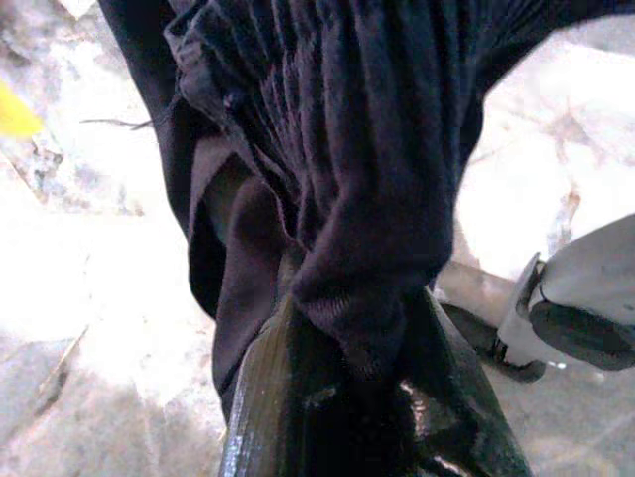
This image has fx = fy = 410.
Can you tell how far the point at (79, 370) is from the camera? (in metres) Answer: Approx. 0.664 metres.
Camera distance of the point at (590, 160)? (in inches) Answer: Approx. 29.3 inches.
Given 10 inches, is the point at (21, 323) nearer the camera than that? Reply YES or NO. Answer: NO.
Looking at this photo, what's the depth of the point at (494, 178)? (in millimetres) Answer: Approx. 730 millimetres.
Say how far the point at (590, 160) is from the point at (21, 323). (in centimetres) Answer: Approx. 107.5 centimetres.
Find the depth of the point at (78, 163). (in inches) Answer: Approx. 30.6 inches.
